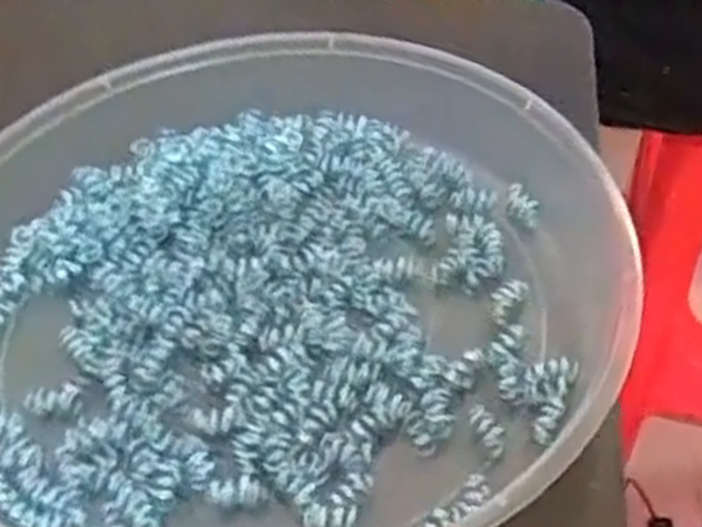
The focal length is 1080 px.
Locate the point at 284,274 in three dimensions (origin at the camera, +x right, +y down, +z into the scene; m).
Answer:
(-0.023, 0.003, 0.381)

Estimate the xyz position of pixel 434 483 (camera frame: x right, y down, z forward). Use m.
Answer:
(0.025, 0.065, 0.326)

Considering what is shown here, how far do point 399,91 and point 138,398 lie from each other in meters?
0.157

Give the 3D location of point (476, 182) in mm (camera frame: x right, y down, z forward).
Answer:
(48, -31, 404)

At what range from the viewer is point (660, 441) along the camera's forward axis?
1.216 meters

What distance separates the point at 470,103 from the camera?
41.0 centimetres

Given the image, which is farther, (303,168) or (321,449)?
(303,168)

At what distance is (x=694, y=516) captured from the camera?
3.859ft

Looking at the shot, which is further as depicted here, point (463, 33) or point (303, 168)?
point (463, 33)

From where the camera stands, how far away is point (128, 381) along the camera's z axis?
1.165 ft

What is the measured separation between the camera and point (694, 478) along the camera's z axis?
1.195 m

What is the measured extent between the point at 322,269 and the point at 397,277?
26 millimetres

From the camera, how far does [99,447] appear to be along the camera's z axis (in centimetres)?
33.9

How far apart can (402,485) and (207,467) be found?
5.8 centimetres

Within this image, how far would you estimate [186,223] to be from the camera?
1.313 feet

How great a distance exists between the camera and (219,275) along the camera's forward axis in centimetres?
38.2

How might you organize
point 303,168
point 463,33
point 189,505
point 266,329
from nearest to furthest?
1. point 189,505
2. point 266,329
3. point 303,168
4. point 463,33

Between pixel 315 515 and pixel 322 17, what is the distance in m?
0.279

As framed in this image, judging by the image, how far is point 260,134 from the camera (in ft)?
1.407

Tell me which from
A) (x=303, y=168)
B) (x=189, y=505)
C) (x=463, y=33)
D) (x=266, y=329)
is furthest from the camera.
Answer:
(x=463, y=33)

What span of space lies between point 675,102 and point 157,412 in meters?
0.636

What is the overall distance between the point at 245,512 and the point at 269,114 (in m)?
0.172

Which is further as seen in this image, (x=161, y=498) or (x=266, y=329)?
(x=266, y=329)
